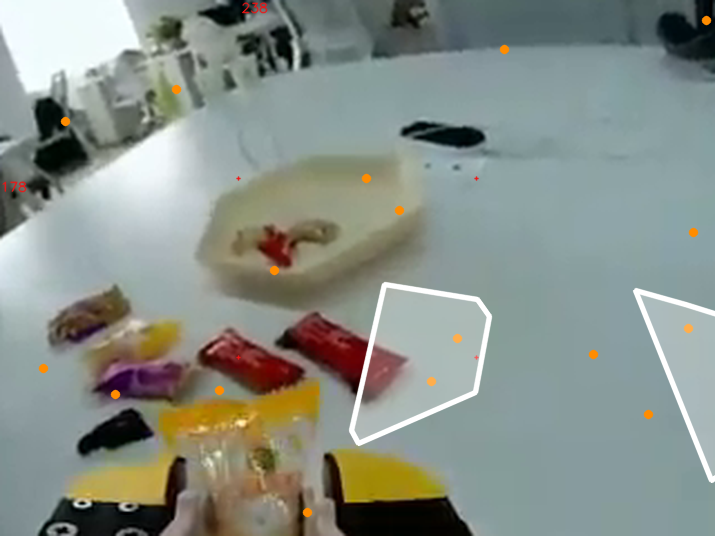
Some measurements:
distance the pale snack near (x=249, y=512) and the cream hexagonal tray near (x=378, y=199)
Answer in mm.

377 mm.

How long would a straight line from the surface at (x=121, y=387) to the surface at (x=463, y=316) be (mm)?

246 mm.

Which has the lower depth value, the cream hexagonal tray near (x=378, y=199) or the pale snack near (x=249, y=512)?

The pale snack.

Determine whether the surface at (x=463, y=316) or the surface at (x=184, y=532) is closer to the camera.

The surface at (x=184, y=532).

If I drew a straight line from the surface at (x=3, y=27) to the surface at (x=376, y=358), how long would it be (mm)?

5557 mm.

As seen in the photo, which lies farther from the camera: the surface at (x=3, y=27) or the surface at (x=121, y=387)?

The surface at (x=3, y=27).

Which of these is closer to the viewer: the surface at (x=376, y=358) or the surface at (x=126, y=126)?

The surface at (x=376, y=358).

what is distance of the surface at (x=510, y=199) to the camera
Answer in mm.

422 mm.

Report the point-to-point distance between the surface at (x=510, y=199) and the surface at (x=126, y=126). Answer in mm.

4739 mm.

